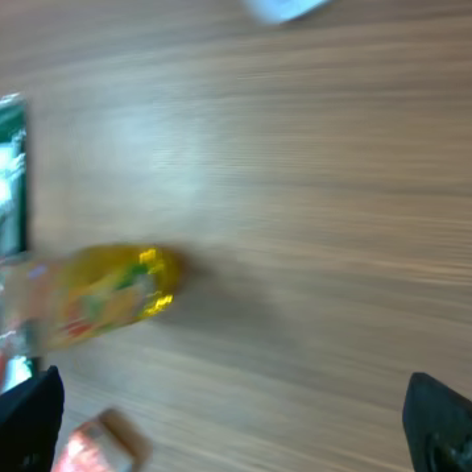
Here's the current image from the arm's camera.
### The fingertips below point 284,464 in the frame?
No.

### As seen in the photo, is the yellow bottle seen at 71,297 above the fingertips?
Yes.

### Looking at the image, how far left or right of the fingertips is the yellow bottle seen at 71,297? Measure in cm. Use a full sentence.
Lining my fingers up with the yellow bottle seen at 71,297 takes a sideways move of 9.3 centimeters to the left.

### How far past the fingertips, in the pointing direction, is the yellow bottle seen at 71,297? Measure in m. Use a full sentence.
Measured along the approach axis, the fingertips are short of the yellow bottle seen at 71,297 by 0.135 meters.

